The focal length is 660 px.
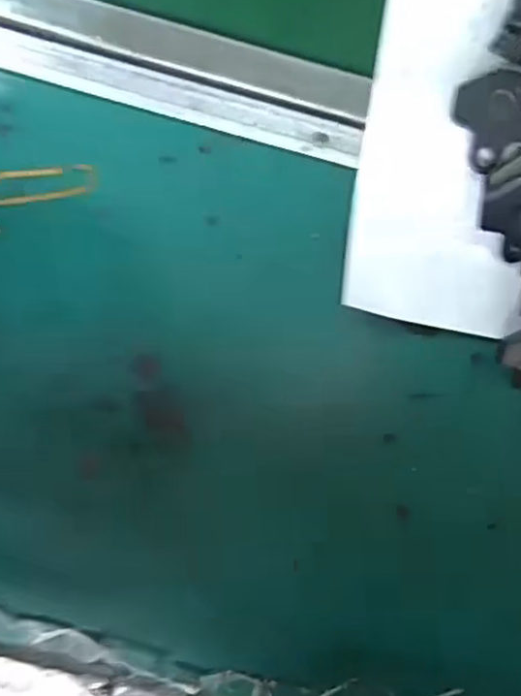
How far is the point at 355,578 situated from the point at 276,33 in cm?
25.6

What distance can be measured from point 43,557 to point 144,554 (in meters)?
0.05

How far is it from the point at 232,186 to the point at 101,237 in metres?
0.07

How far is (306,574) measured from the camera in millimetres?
310

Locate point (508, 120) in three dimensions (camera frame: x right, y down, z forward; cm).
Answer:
(10.8, -9.8, 29.6)

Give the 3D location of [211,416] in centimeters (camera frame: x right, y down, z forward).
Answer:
(-2.3, 3.3, 31.6)

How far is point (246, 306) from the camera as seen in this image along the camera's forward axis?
12.37 inches

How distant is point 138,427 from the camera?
31.6 cm

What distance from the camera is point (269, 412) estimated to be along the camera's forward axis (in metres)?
0.32

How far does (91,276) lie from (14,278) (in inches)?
1.37

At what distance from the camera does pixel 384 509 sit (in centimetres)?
30.9

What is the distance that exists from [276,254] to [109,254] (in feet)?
0.25

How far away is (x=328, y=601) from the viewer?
0.31m

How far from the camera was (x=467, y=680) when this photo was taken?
0.30 m

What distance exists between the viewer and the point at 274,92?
319 mm

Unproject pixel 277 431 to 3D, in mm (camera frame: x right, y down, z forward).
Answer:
(8, 40, 315)

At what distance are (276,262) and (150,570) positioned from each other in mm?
157

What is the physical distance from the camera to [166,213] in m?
0.32
